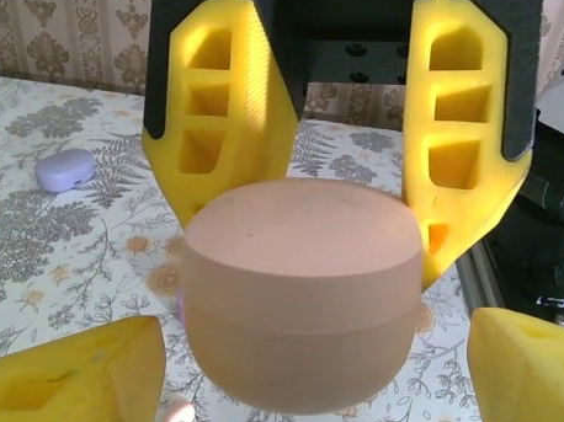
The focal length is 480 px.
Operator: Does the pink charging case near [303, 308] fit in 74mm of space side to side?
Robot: yep
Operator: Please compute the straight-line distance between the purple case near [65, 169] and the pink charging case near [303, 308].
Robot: They're about 48.9cm apart.
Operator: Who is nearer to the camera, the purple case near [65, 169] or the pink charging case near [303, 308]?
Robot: The pink charging case is closer.
